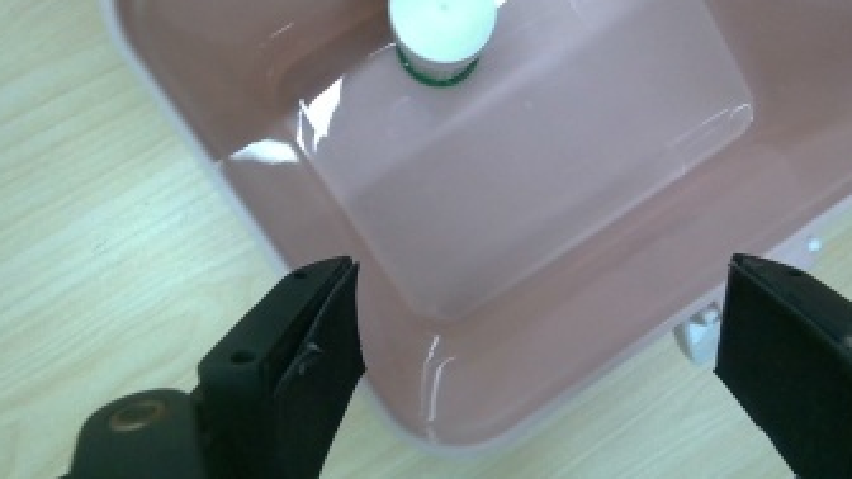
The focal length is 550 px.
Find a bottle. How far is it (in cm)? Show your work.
Pixel: (442, 16)
Edges: (389, 19), (495, 19)
Size in the image = 495 − 389 = 106 px
Actual size ≈ 3.9 cm
Depth = focal length × actual size / size in the image = 550 × 3.9 / 106 = 20.2 cm
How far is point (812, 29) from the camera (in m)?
0.228
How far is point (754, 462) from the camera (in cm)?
30.5
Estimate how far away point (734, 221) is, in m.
0.195
